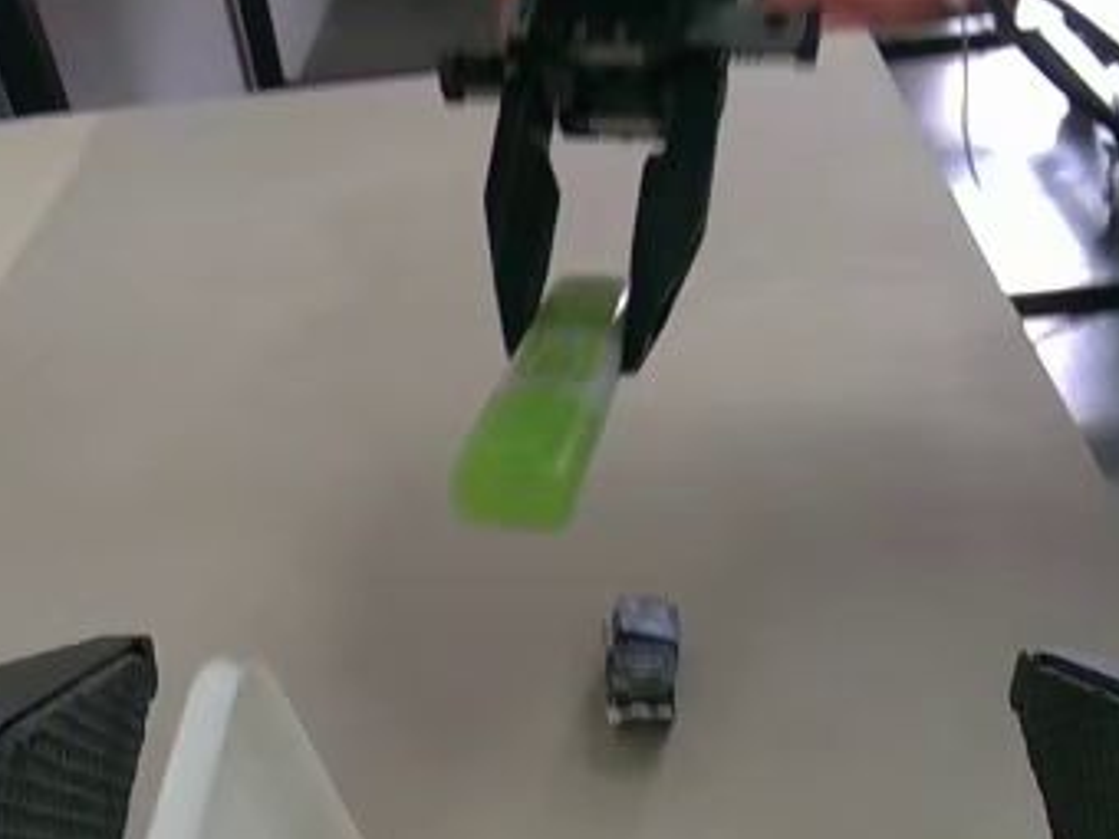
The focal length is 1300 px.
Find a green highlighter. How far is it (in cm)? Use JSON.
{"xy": [524, 458], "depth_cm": 27.3}
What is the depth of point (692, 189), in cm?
30.6
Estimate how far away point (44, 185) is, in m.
0.573
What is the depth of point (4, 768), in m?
0.072
